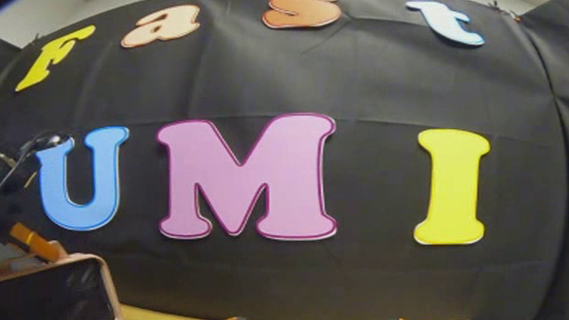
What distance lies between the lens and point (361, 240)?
1.710 ft

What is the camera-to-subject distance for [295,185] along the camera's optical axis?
539mm

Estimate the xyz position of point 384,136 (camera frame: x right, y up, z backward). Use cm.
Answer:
(19.8, 6.1, -53.9)

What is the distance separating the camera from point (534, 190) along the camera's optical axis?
479 mm

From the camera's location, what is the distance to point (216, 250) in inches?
21.92

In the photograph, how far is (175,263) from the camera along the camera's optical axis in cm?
56.8

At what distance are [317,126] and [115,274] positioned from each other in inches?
26.74

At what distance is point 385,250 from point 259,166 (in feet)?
1.054

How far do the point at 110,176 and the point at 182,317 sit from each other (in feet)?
1.540

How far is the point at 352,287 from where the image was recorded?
1.693ft

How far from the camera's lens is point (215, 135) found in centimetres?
57.2

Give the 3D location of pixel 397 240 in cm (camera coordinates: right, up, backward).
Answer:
(23.3, -18.1, -51.3)

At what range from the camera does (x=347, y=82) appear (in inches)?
22.12

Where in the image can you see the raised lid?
(46, 309)

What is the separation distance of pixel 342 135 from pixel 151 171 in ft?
1.400
